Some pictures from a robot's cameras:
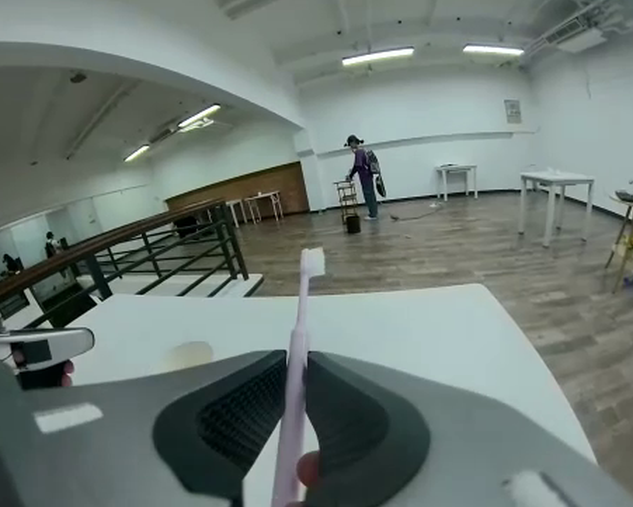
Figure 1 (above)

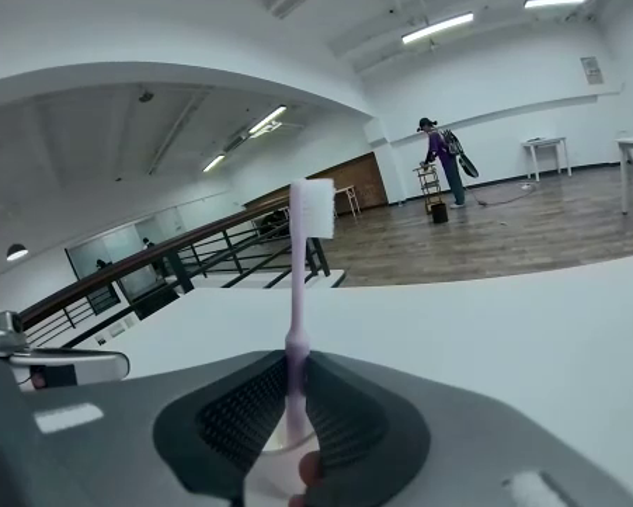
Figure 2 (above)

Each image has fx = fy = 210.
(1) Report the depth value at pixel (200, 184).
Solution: I'd estimate 5.75 m.
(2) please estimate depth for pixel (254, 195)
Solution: 6.60 m.
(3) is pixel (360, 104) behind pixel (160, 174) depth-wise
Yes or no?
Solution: no
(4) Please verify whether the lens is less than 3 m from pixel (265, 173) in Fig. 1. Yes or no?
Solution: no
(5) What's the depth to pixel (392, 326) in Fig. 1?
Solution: It's about 0.33 m away.
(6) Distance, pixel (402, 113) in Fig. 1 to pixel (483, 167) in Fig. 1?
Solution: Somewhere around 2.24 m.
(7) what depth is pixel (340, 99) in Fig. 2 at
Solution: It's 2.84 m away.
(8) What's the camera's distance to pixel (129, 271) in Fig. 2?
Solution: It's about 0.82 m away.
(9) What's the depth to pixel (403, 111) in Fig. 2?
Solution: 3.89 m.
